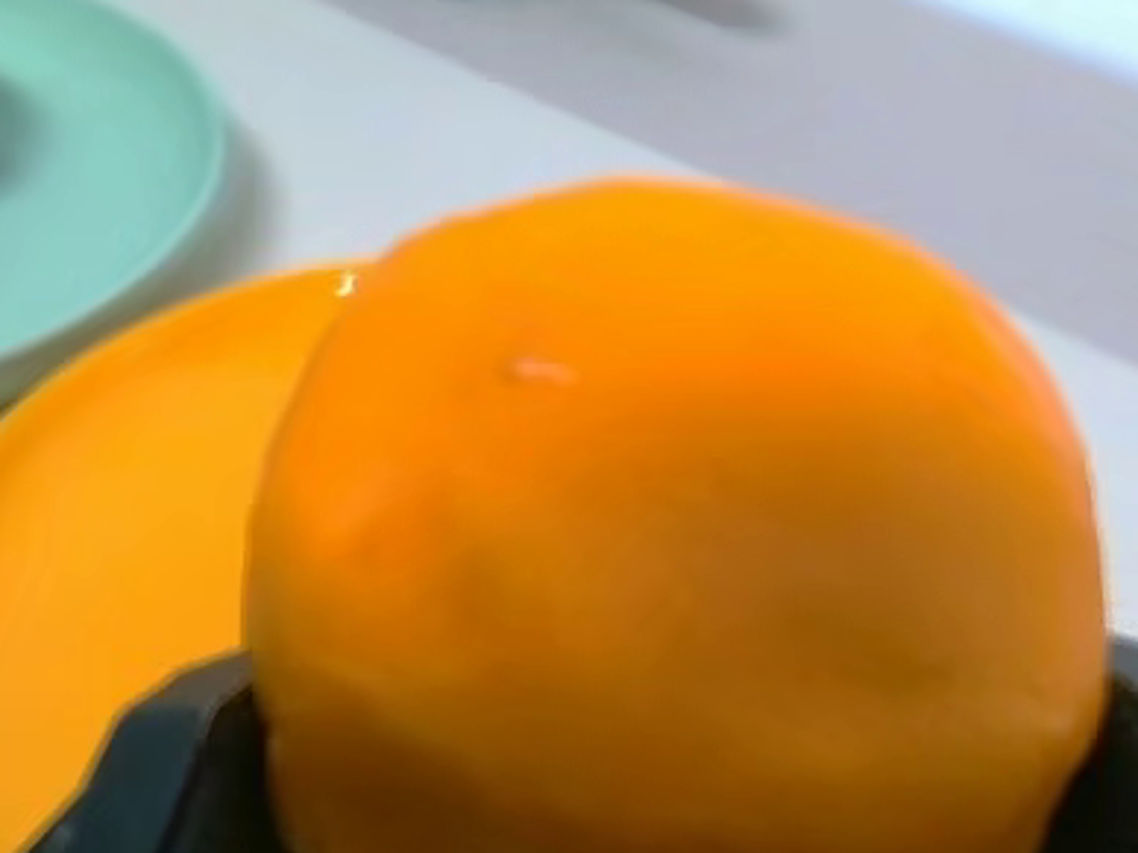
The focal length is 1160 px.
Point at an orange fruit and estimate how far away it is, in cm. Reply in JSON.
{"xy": [673, 614], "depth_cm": 6.7}
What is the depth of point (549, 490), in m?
0.07
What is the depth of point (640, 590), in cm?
6.7
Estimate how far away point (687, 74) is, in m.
0.40
